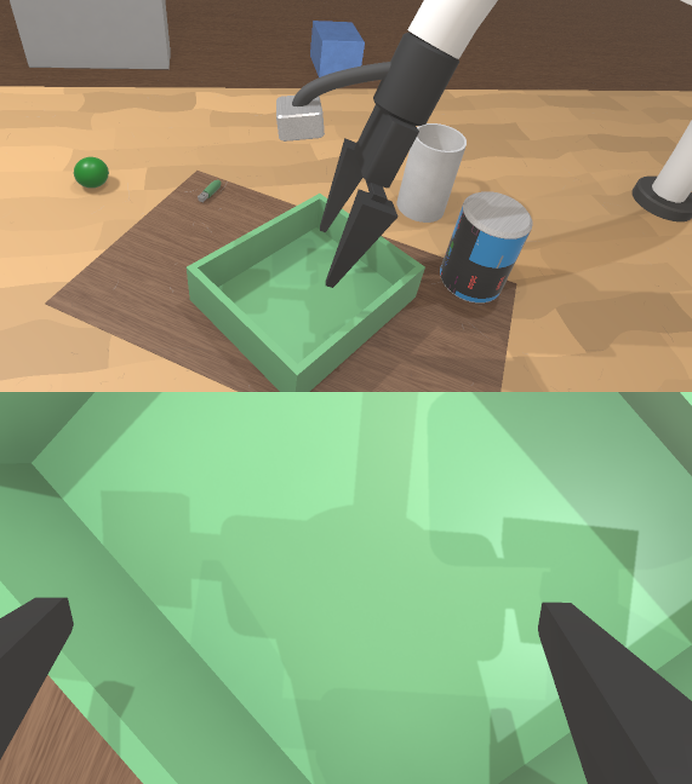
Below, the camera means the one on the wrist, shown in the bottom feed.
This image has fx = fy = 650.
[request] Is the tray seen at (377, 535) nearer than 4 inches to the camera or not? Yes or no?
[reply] No
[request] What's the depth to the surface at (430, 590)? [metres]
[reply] Somewhere near 0.190 metres.
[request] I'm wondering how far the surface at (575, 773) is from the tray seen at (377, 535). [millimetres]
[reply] It's about 84 millimetres.
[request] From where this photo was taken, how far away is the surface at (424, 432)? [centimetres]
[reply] That's 18.1 centimetres.
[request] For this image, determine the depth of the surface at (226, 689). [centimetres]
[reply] 21.1 centimetres, roughly.
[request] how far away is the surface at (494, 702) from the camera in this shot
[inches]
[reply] The camera is 7.6 inches from the surface at (494, 702).
